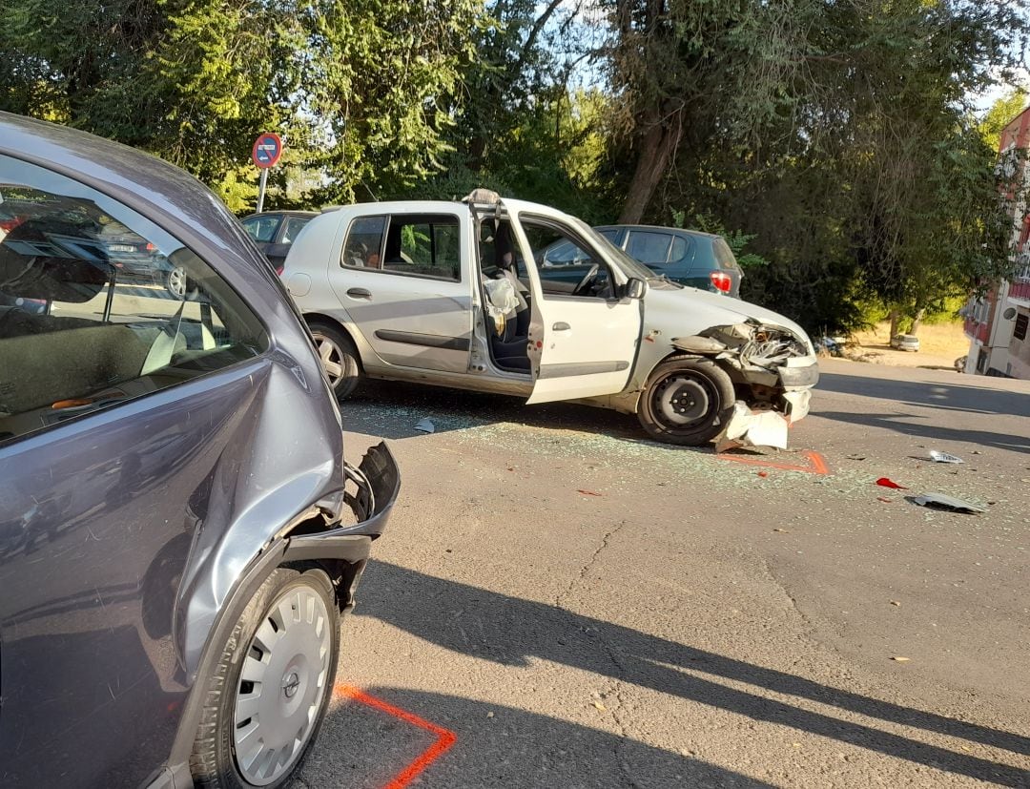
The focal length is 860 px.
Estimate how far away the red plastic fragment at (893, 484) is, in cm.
629.3
